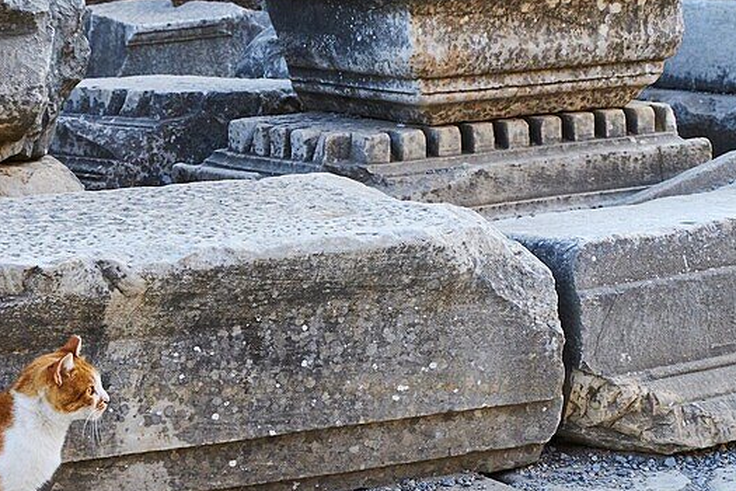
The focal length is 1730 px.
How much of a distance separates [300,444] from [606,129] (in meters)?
1.71

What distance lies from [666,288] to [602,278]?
0.44 feet

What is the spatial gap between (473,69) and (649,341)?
111 centimetres

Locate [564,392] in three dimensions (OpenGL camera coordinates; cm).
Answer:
(33, -25, -291)

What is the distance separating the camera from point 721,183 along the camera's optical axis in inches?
157

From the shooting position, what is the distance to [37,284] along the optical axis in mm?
2357

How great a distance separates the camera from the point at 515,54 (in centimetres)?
392

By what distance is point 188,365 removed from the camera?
249cm

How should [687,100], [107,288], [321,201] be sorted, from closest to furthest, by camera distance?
[107,288], [321,201], [687,100]

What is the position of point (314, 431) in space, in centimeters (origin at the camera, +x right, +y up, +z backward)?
(-8, -28, -261)

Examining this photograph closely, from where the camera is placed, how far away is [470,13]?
384 cm

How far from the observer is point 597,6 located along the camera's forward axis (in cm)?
398

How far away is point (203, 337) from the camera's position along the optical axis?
250 cm

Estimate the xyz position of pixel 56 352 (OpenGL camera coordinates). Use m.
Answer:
(-0.41, -0.14, -2.30)

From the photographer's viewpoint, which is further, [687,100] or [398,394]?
[687,100]

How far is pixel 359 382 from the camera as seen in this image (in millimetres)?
2613

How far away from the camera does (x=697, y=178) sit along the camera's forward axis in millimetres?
3945

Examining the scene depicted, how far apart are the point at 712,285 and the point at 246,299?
36.8 inches

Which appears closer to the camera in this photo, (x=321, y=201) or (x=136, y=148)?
(x=321, y=201)

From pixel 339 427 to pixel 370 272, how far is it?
0.24 m

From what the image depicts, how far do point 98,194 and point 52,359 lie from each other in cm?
79

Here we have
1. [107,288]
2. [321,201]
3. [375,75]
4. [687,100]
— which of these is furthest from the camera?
[687,100]
